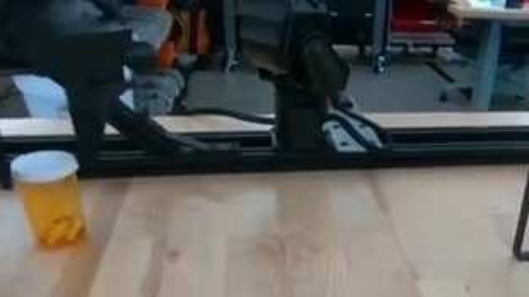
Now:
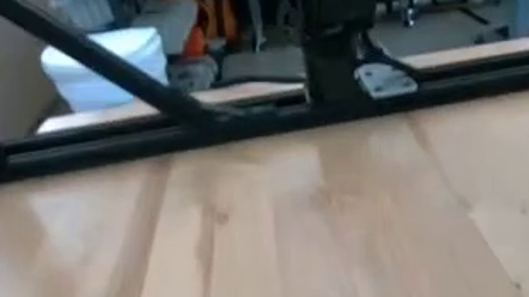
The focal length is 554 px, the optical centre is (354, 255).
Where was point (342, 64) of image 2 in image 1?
[311, 113]
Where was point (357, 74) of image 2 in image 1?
[325, 126]
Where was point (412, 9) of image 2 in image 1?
[383, 56]
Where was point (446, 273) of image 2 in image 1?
out of view
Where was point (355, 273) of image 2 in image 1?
out of view
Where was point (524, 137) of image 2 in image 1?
[477, 212]
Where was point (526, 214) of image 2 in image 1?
[471, 291]
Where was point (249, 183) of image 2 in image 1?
[205, 221]
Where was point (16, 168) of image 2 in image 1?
out of view
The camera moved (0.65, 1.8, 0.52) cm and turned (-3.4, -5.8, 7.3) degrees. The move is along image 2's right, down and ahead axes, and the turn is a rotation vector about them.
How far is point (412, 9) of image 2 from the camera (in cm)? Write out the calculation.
Same point in image 1: (383, 56)
Lens distortion: small
Corrected for the turn = (383, 56) rotated by (3.4, 5.8, -7.3) degrees = (412, 10)
Shift in y = 10 - 9 = 1 px, too small to triangulate
Estimated depth ~ 369.8 cm
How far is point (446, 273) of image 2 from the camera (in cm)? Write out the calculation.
Same point in image 1: out of view, so can't triangulate
Estimated depth ~ 35.0 cm
